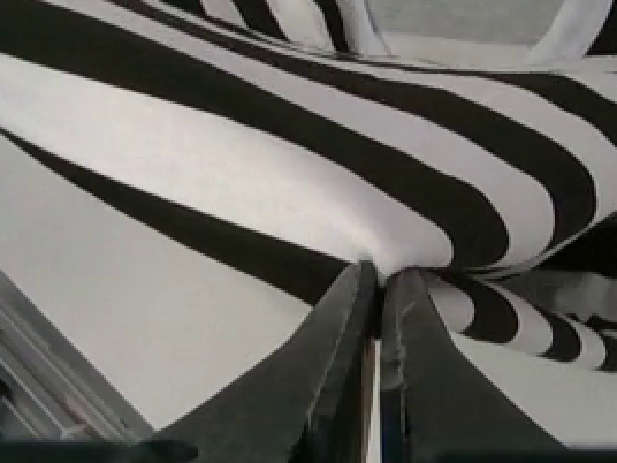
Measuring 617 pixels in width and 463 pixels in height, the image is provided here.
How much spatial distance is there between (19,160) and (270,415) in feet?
1.593

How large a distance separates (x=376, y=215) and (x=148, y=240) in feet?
1.061

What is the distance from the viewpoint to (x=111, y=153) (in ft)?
0.657

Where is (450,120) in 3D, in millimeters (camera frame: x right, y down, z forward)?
(30, -24, 191)

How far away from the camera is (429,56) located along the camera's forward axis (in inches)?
13.71

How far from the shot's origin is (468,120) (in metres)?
0.193

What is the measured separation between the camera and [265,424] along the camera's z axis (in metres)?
0.084

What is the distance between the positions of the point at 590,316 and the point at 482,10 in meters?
0.121

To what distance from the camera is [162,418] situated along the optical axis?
46.9cm

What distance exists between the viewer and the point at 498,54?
1.076 ft

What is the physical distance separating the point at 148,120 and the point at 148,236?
279mm

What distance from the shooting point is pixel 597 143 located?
210mm

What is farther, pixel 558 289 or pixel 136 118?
pixel 558 289

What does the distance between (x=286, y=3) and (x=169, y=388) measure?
20.7cm

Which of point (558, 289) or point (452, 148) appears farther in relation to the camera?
point (558, 289)

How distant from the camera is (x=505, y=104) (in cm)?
20.6

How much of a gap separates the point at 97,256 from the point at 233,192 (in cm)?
33.6

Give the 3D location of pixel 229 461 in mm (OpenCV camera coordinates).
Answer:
(-6, 18, 74)

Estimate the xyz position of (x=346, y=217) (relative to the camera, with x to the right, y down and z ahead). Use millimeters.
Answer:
(7, -3, 158)

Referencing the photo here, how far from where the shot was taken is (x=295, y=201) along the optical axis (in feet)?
0.542
